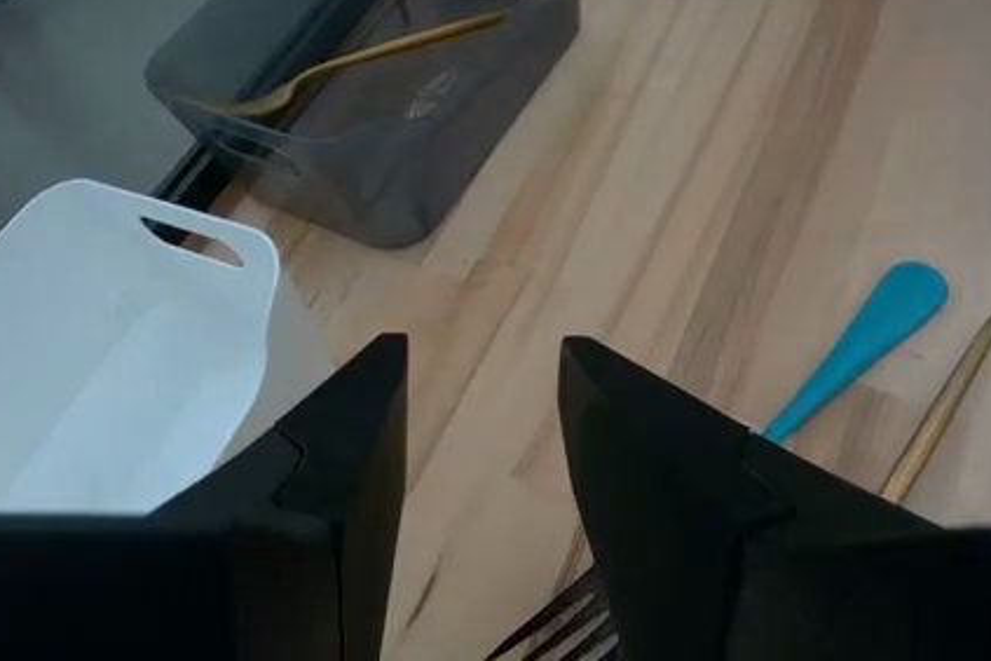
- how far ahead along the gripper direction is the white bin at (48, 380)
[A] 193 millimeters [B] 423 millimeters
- A
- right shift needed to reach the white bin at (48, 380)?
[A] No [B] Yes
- A
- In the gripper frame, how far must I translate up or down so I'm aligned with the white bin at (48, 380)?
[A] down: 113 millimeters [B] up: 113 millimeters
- A
